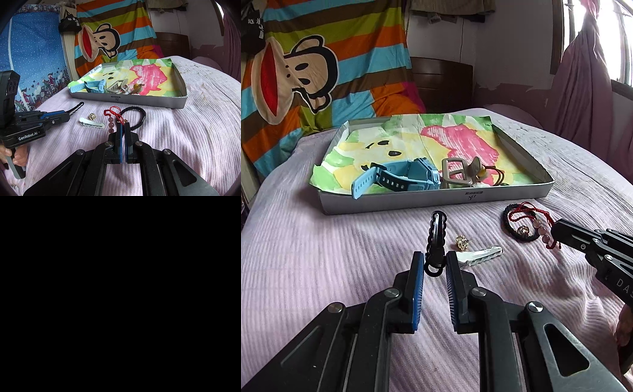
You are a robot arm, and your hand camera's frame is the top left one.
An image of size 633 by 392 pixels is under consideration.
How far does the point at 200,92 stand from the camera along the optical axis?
7.00 inches

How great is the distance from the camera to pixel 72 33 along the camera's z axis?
1007mm

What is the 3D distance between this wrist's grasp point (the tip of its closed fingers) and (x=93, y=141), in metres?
0.059

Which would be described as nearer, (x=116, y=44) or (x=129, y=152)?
(x=129, y=152)

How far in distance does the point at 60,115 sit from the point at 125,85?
0.165 meters

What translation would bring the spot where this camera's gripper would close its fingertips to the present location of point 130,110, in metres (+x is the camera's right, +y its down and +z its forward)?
(0.017, -0.018, 0.056)

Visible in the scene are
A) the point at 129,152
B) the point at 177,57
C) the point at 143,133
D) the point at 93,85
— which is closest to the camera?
the point at 129,152

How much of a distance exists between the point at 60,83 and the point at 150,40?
1377 millimetres

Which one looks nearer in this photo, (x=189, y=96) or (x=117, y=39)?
(x=189, y=96)

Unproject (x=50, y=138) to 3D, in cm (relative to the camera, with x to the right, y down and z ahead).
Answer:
(-14.8, 7.7, 14.0)

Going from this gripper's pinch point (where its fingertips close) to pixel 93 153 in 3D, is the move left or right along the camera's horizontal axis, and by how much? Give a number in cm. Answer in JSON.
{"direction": "left", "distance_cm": 2.3}

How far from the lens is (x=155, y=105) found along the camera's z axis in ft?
0.629

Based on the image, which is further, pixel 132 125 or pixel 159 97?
pixel 159 97

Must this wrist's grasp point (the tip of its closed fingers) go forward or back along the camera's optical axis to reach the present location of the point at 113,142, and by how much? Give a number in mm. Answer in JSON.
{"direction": "back", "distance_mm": 47}

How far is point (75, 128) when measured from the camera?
168 mm

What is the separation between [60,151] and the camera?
0.393 feet

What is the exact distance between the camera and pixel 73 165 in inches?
1.96

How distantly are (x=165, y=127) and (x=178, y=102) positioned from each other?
0.233 ft

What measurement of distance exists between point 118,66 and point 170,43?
138.6cm

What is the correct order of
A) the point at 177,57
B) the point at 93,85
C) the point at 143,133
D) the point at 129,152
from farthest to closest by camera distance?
1. the point at 177,57
2. the point at 93,85
3. the point at 143,133
4. the point at 129,152

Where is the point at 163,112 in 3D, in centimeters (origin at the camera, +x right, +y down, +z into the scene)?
(8.2, 2.1, 16.4)

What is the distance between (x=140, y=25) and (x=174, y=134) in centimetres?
154.8

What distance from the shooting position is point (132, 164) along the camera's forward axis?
10.1 centimetres

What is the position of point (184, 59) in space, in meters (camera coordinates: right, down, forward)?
(0.335, -0.222, 0.363)

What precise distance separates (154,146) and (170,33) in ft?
5.693

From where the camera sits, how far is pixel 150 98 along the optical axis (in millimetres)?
186

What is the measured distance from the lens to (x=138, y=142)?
0.262 ft
